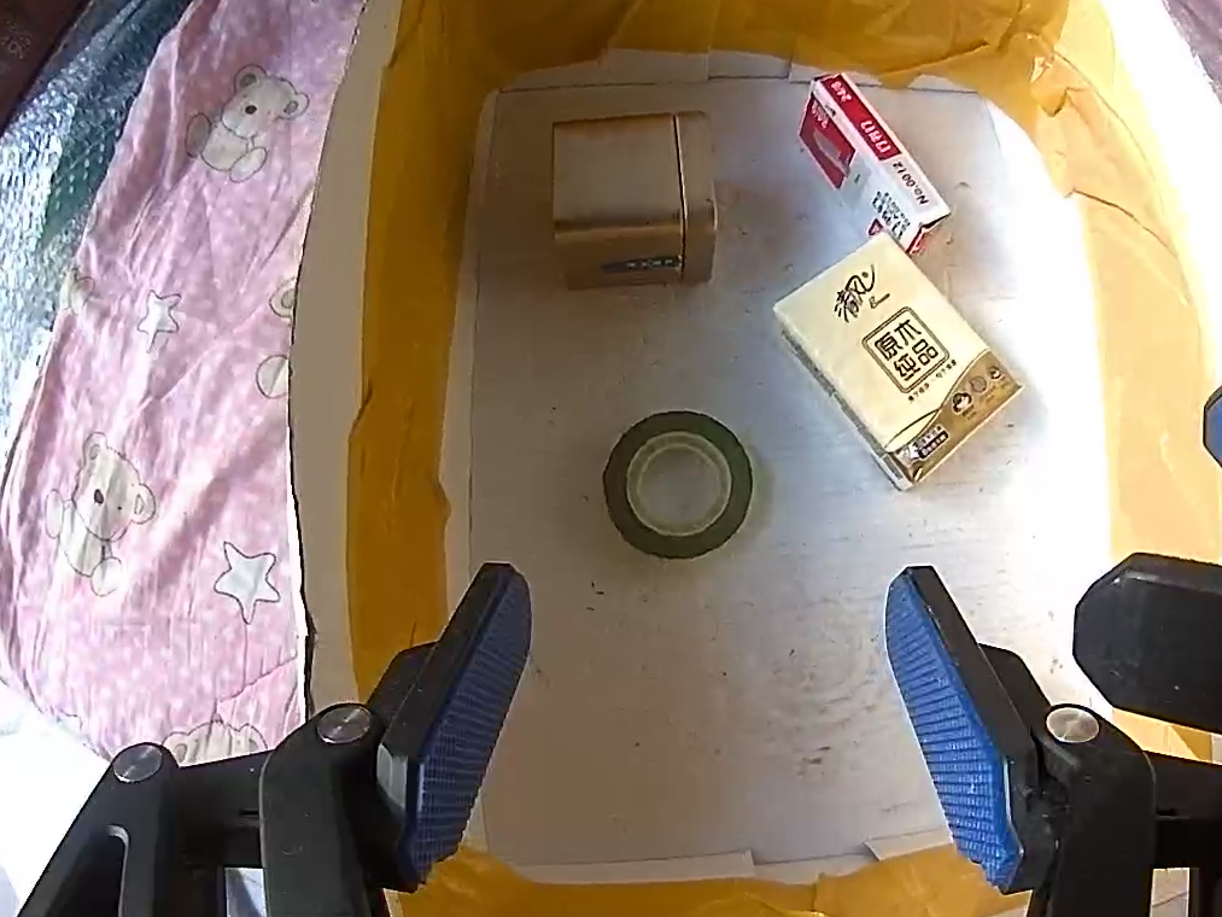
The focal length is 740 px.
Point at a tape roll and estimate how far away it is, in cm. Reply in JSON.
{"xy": [662, 535], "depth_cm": 24.0}
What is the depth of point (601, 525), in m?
0.247
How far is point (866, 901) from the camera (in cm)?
16.7
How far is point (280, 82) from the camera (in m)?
0.298
